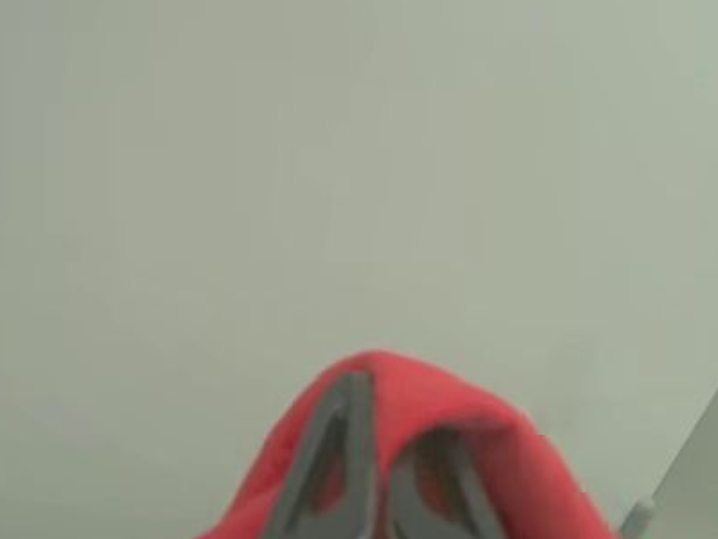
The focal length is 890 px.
> Roughly how far is the spot at <370, 78> from the spot at <63, 360> in the actual scene?
[A] 30.6 cm
[B] 51.5 cm
[A] 30.6 cm
> Distance of the spot at <245, 345> relative to the spot at <508, 189>?
[A] 54.0 cm
[B] 26.7 cm
[C] 109.5 cm
[B] 26.7 cm
> The spot at <245, 345> — depth?
[A] 125.8 cm
[B] 72.0 cm
[B] 72.0 cm
> Need depth of the spot at <365, 207> from the camera.
[A] 155.9 cm
[B] 342.2 cm
[C] 751.1 cm
[D] 71.0 cm
[D] 71.0 cm
> Find the depth of the spot at <167, 367>.
[A] 69.2 cm
[B] 32.7 cm
[A] 69.2 cm
